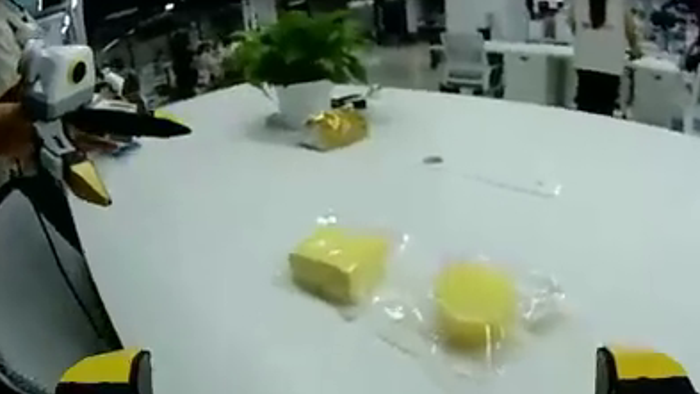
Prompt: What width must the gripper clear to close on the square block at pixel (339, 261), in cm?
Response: 10.3

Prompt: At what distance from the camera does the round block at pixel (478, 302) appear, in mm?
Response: 308

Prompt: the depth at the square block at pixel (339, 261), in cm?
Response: 38.1

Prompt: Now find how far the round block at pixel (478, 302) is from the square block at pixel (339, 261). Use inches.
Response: 5.8

